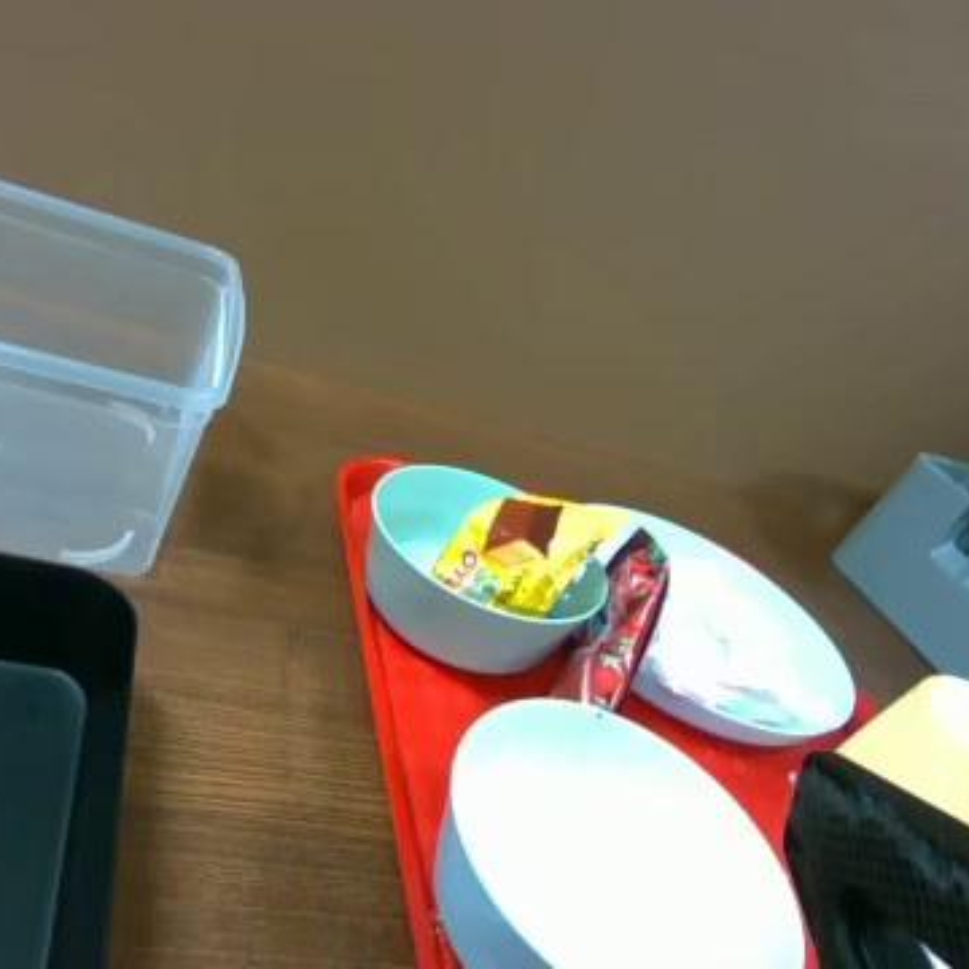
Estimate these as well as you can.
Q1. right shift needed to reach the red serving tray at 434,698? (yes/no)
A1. yes

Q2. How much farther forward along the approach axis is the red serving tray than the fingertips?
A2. 229 mm

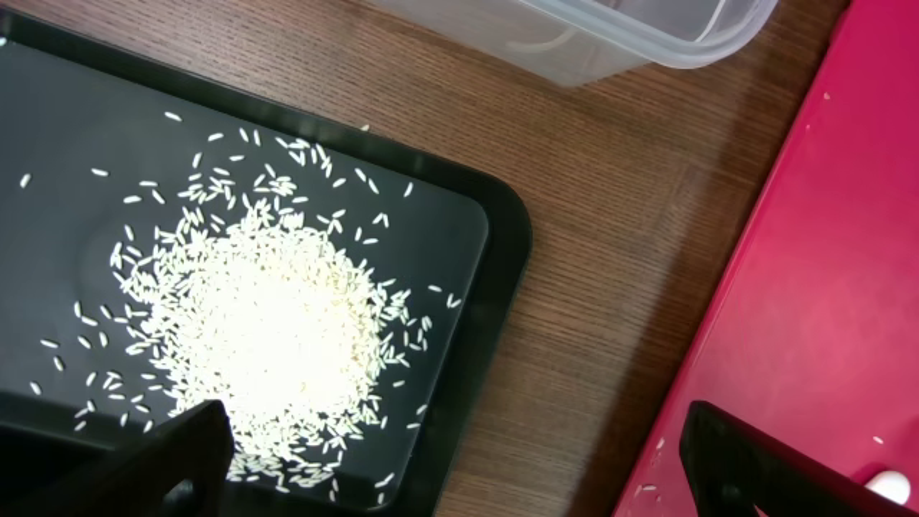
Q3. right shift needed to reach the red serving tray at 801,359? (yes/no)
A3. yes

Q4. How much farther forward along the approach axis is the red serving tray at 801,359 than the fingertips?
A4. 124 mm

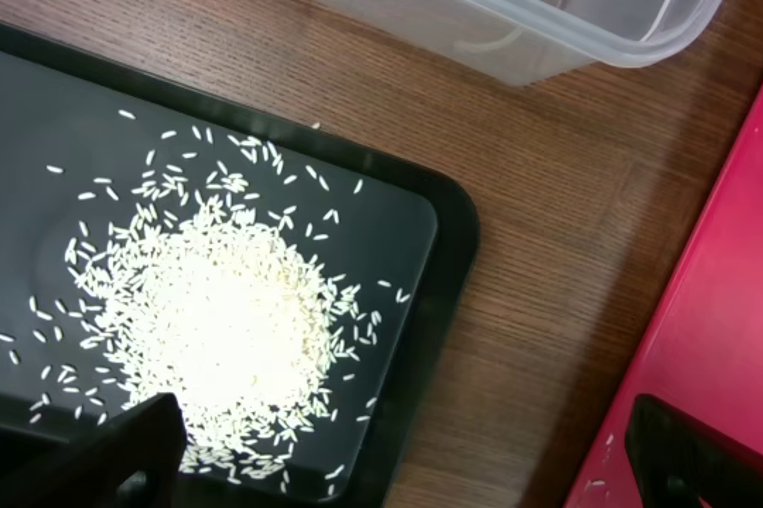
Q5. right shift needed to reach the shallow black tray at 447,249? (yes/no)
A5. yes

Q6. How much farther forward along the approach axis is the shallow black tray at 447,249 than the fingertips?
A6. 123 mm

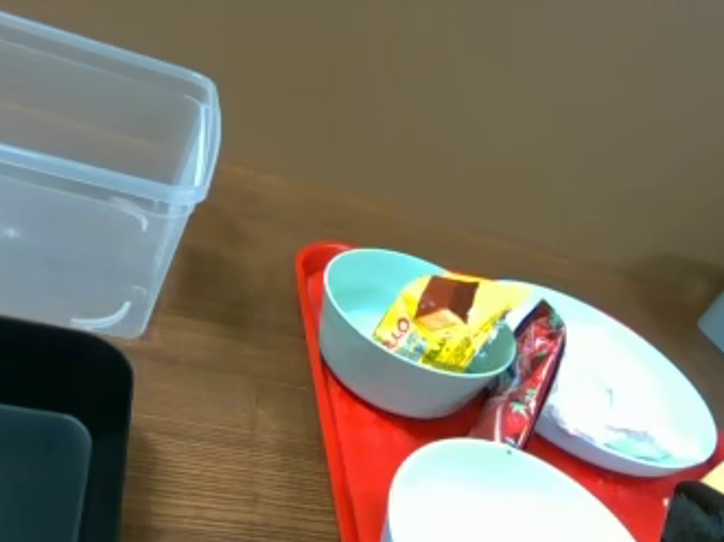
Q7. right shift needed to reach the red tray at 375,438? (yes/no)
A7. yes

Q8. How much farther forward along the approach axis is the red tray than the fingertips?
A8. 229 mm

